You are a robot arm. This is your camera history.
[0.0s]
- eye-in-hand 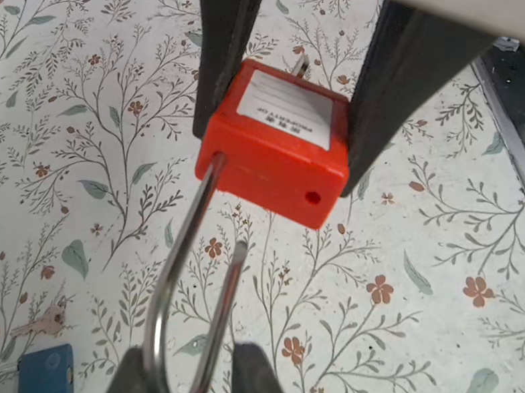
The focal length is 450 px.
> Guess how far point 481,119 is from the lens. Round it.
16 inches or so.
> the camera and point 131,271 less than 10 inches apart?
nope
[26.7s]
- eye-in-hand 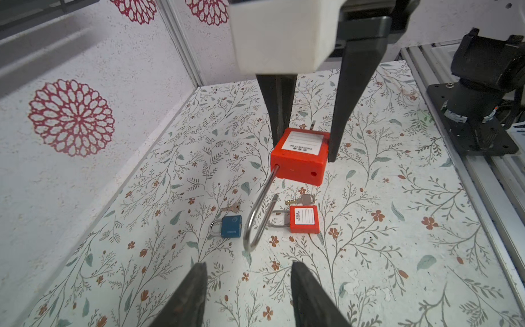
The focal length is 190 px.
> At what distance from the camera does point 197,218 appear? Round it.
15 inches from the camera.
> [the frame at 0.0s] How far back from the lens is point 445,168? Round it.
Roughly 16 inches from the viewpoint.
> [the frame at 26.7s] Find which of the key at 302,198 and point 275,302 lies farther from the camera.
My answer is the key at 302,198.
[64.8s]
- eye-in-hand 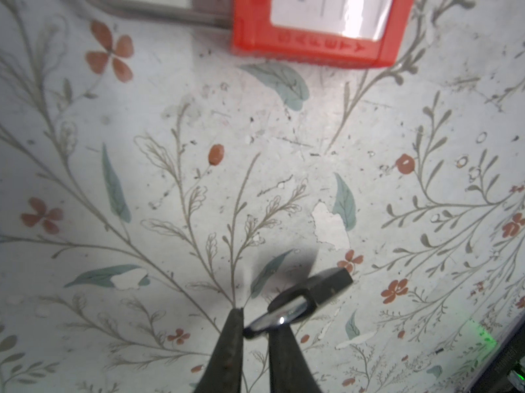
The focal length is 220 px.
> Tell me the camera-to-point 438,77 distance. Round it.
Maybe 3 inches.
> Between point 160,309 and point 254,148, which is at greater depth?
It would be point 160,309.
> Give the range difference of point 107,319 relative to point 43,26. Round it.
Approximately 2 inches.
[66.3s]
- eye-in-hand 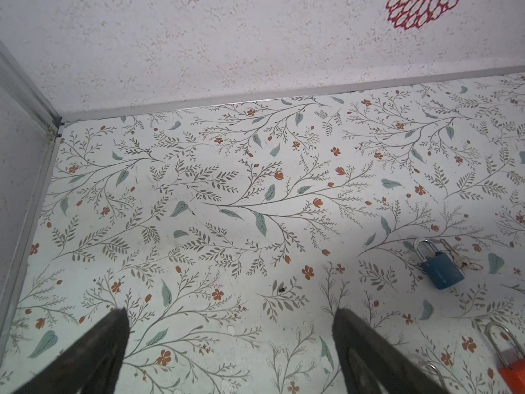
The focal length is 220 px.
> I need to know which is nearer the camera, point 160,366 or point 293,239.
Pretty sure it's point 160,366.
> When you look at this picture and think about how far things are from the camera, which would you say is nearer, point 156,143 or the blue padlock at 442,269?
The blue padlock at 442,269 is in front.
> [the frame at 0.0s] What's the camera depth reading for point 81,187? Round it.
It's about 16 inches away.
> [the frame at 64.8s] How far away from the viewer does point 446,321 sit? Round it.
7 inches, roughly.
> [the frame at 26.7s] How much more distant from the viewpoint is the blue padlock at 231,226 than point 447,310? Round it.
About 4 inches further away.
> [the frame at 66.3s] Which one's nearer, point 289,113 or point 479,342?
It looks like point 479,342 is nearer.
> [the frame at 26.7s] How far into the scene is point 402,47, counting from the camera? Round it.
24 inches or so.
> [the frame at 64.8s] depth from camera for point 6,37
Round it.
About 2 inches from the camera.
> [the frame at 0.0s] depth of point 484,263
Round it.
I'd estimate 14 inches.
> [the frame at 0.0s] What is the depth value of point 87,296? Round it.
That's 14 inches.
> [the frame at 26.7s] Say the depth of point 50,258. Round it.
Around 15 inches.
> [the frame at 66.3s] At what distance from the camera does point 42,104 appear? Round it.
15 inches, roughly.
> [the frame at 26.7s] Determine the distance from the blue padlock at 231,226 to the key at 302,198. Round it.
Best guess: 5 inches.
